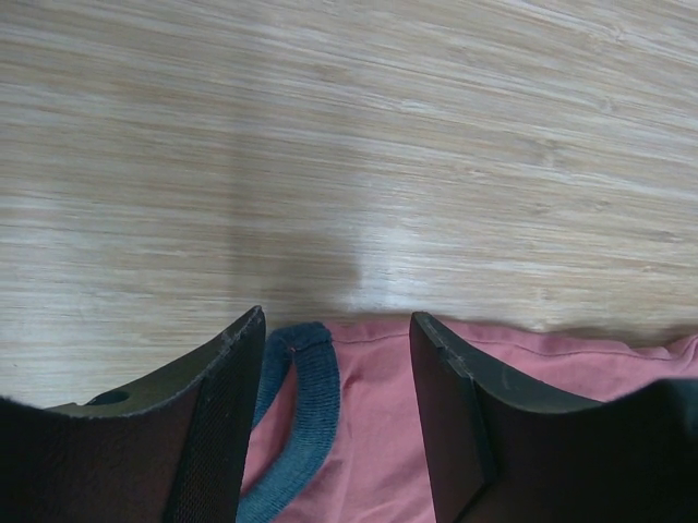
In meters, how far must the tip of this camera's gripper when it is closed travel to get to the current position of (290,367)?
0.037

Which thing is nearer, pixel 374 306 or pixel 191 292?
pixel 191 292

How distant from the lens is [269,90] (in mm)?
149

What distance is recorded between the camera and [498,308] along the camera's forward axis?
20.0 cm

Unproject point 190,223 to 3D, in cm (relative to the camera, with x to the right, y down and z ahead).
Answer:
(-5.7, -1.4, 15.2)

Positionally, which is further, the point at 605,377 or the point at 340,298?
the point at 605,377

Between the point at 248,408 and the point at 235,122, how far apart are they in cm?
9.5

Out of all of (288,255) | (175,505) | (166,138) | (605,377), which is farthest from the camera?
(605,377)

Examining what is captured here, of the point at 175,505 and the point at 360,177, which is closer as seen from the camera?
the point at 175,505

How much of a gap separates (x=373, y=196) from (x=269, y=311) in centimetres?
6.1

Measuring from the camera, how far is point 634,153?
20.2 centimetres

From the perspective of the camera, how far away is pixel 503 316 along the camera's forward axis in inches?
7.95

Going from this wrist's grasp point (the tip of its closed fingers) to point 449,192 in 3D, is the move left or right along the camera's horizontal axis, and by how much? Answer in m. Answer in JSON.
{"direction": "right", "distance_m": 0.045}

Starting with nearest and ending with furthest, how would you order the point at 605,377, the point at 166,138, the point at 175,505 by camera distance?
the point at 175,505
the point at 166,138
the point at 605,377

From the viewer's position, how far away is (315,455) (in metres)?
0.164

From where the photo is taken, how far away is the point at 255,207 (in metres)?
0.157

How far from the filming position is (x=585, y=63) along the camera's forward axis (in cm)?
18.3

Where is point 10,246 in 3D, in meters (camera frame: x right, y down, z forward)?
(-0.111, -0.006, 0.138)

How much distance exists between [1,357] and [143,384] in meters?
0.101

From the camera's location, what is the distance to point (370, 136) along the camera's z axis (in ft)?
0.536

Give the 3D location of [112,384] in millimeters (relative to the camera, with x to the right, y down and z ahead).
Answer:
(-88, 45, 157)

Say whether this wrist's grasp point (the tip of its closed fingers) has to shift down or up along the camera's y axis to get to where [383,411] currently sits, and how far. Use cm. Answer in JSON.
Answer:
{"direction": "down", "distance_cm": 4.8}

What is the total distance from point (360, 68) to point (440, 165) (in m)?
0.049

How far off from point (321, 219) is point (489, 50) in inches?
3.75

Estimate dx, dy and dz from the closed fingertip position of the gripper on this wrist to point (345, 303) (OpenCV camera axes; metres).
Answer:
(0.001, -0.002, 0.028)

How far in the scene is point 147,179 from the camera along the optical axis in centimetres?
14.5

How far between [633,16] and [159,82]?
0.197 m
